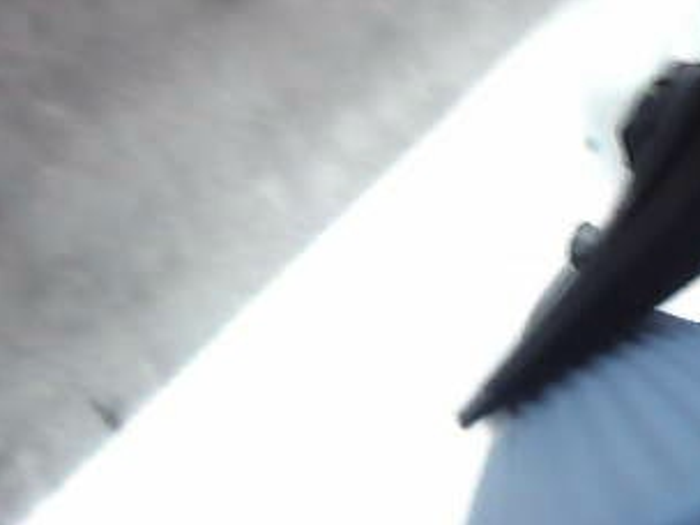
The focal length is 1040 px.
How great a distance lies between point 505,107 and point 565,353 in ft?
0.635

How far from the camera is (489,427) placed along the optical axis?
183 mm

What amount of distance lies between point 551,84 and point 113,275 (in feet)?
0.585

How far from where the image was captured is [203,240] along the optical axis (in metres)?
0.270

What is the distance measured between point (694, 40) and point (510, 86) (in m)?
0.127

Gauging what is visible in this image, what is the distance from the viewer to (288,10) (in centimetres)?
28.3

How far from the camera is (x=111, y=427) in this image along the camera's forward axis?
257 millimetres

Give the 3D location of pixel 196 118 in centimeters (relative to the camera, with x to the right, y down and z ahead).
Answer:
(-3.7, -3.5, 26.7)

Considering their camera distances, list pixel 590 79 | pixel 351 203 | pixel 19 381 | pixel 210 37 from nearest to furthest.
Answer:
pixel 19 381 < pixel 210 37 < pixel 351 203 < pixel 590 79

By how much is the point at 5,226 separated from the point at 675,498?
7.28 inches

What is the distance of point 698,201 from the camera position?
0.160m

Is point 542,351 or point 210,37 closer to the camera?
point 542,351

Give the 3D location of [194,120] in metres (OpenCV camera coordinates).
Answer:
(-0.037, -0.034, 0.267)

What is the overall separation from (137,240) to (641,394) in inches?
6.30

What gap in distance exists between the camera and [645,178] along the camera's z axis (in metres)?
0.175

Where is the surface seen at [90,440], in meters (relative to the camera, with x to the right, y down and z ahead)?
(-0.060, 0.042, 0.253)

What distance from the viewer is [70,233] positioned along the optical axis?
247 millimetres

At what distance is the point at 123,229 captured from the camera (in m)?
0.255

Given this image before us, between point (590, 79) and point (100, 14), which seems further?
point (590, 79)

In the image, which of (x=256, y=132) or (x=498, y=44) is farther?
(x=498, y=44)

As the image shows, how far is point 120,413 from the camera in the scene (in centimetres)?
25.8

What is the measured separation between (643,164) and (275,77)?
127mm

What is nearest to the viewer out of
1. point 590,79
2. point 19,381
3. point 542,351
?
point 542,351
